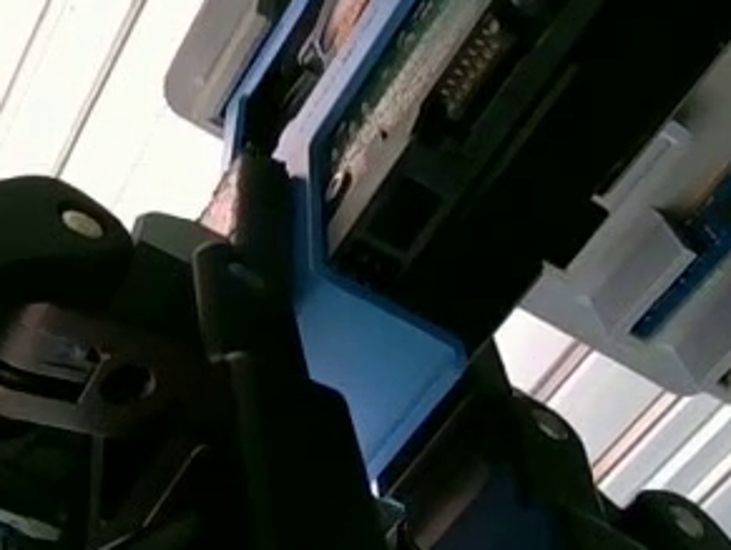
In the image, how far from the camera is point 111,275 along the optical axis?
0.348 feet

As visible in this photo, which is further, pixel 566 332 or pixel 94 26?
pixel 566 332

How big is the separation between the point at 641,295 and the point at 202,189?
0.137 meters

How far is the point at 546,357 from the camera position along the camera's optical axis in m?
0.345

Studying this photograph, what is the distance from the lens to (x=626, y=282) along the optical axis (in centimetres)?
31.1

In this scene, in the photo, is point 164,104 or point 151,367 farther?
point 164,104

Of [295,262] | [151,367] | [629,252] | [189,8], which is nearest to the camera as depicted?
[151,367]

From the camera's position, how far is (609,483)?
37.3 cm

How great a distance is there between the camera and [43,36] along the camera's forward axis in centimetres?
28.3

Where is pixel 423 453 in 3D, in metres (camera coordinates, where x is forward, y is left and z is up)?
(0.137, -0.008, -0.025)

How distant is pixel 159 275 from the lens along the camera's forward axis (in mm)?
113

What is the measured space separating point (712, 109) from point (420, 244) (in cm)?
20.2

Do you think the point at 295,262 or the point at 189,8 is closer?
the point at 295,262

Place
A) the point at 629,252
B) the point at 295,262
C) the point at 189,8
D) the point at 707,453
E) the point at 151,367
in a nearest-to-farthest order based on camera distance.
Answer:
the point at 151,367 < the point at 295,262 < the point at 189,8 < the point at 629,252 < the point at 707,453

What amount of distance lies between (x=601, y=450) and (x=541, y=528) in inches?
10.78

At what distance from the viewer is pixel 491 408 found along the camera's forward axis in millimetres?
129

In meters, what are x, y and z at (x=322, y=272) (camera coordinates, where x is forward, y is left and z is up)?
(0.122, 0.005, 0.000)

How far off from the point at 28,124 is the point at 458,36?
0.211 metres

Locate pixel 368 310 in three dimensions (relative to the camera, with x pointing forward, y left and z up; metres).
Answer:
(0.123, 0.000, -0.004)

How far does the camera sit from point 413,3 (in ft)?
0.474

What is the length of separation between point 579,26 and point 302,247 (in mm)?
43

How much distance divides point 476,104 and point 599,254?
0.205m

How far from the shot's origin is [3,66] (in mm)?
287
